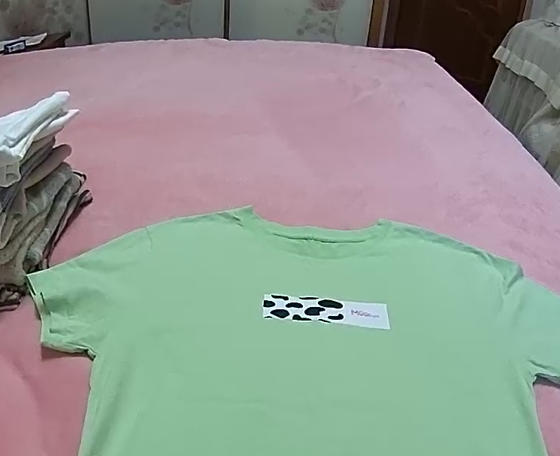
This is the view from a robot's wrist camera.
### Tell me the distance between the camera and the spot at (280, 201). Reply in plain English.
Looking through the camera, the spot at (280, 201) is about 67.4 cm away.

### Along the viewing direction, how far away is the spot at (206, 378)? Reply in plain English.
In camera coordinates, the spot at (206, 378) has a depth of 41.2 cm.

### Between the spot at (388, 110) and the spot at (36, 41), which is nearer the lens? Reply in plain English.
Of the spot at (36, 41) and the spot at (388, 110), nearest the camera position is the spot at (388, 110).

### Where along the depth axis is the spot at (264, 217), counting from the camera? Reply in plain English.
The range from the camera to the spot at (264, 217) is 63.7 cm.

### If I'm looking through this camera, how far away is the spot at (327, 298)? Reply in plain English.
In camera coordinates, the spot at (327, 298) has a depth of 51.4 cm.

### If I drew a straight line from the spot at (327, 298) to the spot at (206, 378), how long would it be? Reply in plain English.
The distance from the spot at (327, 298) to the spot at (206, 378) is 17.1 cm.

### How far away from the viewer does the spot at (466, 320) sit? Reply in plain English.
The spot at (466, 320) has a depth from the camera of 50.0 cm.

